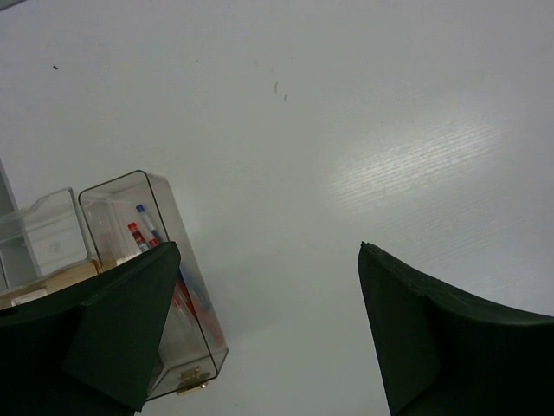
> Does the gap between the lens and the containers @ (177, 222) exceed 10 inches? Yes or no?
yes
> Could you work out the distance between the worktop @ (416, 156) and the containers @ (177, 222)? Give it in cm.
29.0
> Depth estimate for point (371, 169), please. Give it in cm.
39.3
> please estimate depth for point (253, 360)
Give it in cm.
39.9
